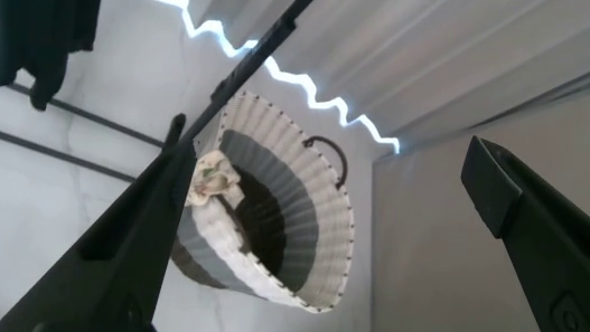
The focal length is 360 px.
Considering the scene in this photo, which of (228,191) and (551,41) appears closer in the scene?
(228,191)

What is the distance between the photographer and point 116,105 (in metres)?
1.108

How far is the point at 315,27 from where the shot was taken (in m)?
1.287

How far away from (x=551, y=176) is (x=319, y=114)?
0.862 meters

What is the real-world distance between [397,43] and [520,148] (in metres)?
0.561

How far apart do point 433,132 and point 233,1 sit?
3.260 feet

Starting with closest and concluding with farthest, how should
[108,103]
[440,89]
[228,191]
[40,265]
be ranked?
[228,191] → [40,265] → [108,103] → [440,89]

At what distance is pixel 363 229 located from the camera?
59.54 inches

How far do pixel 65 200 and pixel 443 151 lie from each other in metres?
1.318

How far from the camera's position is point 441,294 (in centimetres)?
123.5

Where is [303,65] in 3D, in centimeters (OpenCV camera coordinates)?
(3.7, -40.5, 145.3)

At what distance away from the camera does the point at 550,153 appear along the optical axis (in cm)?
115.6

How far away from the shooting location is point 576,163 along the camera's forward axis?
1082mm

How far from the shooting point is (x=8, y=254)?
2.851 ft

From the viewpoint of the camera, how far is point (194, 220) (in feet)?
2.696

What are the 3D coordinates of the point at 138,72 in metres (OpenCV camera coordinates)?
(-0.504, -0.303, 1.173)

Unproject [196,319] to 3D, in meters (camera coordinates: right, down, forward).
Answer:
(-0.283, 0.441, 1.058)

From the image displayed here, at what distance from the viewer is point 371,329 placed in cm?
139.0

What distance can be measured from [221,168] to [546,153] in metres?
1.078

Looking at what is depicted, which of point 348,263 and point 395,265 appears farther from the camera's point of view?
point 395,265

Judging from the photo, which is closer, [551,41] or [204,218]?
[204,218]

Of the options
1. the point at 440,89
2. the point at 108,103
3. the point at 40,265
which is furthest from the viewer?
the point at 440,89

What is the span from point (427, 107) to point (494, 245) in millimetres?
599
